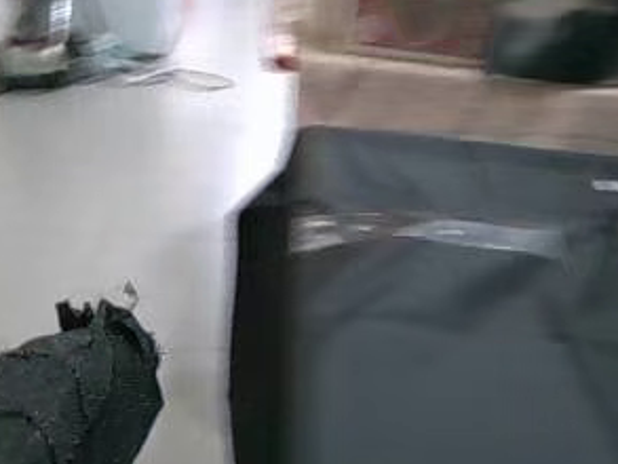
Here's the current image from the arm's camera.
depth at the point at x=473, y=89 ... 110.1 centimetres
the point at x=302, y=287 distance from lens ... 49.9 centimetres
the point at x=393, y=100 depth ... 110.4 centimetres
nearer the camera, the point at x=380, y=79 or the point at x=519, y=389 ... the point at x=519, y=389
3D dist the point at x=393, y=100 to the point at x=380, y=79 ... 3.2 centimetres
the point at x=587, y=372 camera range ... 43.8 centimetres
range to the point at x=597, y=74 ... 113.2 centimetres
